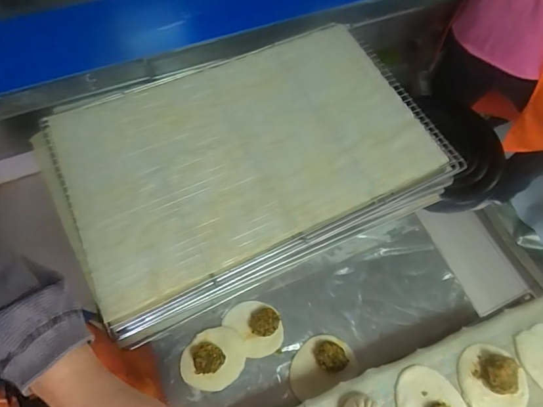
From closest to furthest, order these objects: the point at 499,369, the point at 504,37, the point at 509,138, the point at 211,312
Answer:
the point at 499,369 → the point at 211,312 → the point at 504,37 → the point at 509,138

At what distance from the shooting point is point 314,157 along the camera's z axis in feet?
2.081

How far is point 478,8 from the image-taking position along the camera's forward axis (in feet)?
2.592

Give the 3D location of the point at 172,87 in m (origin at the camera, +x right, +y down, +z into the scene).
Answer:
(-0.183, -0.214, 0.698)

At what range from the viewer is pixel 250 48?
74.2cm

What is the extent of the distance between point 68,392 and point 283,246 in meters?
0.342

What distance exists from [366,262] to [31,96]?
679mm

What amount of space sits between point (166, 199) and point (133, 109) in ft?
0.621

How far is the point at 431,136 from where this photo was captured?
671mm

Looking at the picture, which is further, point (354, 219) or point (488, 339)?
point (354, 219)

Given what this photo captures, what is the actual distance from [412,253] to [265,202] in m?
0.273

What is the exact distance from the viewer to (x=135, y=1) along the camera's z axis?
31.66 inches

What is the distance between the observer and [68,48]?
82.9 centimetres

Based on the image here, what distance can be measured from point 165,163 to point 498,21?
2.383ft

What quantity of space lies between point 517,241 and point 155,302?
4.430 ft

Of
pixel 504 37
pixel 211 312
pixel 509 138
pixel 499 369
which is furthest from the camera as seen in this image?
pixel 509 138

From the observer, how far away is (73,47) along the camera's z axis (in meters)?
0.831

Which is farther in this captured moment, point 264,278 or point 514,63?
point 514,63

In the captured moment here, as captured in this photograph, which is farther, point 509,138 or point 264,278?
point 509,138

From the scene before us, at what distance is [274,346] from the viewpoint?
57.8cm

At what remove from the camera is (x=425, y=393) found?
19.01 inches

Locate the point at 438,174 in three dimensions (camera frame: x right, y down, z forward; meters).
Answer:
(0.281, -0.049, 0.637)

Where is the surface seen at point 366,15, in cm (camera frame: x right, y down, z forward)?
(20.5, -40.7, 82.1)
